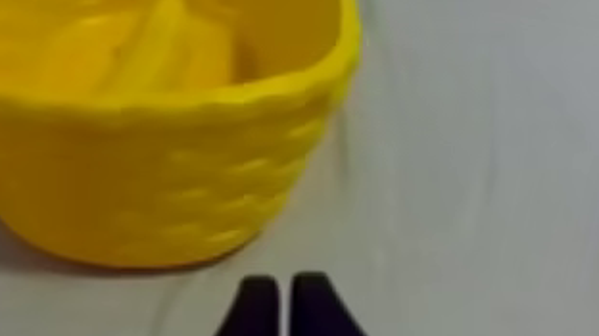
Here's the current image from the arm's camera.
[request] Please determine whether the yellow basket at 150,175 is closer to the camera than the banana at 144,48.
[reply] Yep
[request] Give the 3D distance separating the banana at 144,48 and the yellow basket at 150,175. In inches, please.
[reply] Roughly 7.2 inches
[request] how far away is the surface at 306,210 from the camera in this shot
In inches, please.
[reply] Roughly 15.5 inches
[request] What depth would a depth sensor at the camera report for the surface at 18,235 in inches?
[reply] Roughly 14.2 inches
